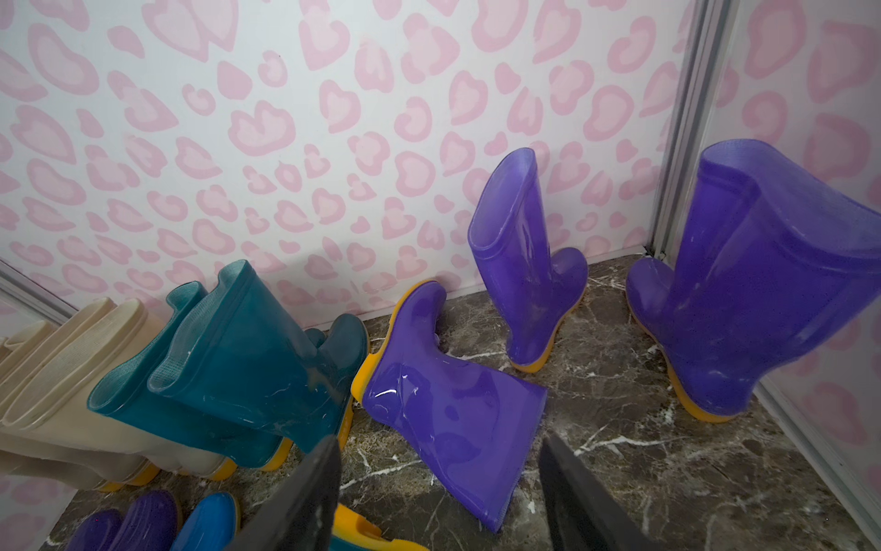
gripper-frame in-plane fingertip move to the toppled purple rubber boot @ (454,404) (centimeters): 2.2 right, then 25.9 down
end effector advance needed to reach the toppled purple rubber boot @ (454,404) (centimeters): 25.4
